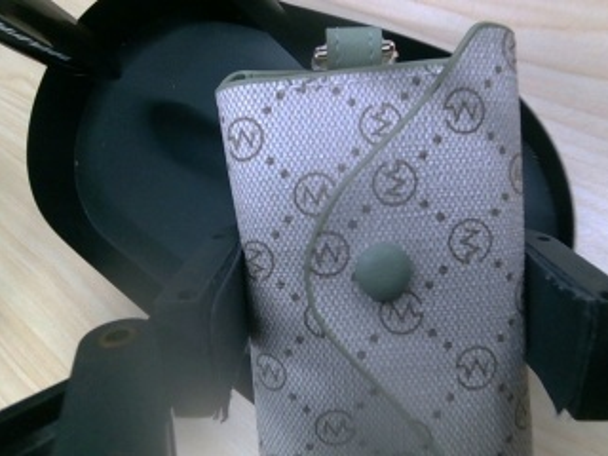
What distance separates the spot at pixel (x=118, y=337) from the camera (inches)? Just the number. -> 2.7
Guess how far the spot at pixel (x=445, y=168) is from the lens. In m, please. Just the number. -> 0.073
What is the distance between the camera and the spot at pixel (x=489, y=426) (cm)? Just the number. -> 7.8
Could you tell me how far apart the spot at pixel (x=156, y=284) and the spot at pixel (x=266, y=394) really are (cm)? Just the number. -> 15.7
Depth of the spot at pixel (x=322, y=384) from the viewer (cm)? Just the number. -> 8.1
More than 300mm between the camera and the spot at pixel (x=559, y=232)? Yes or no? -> No.
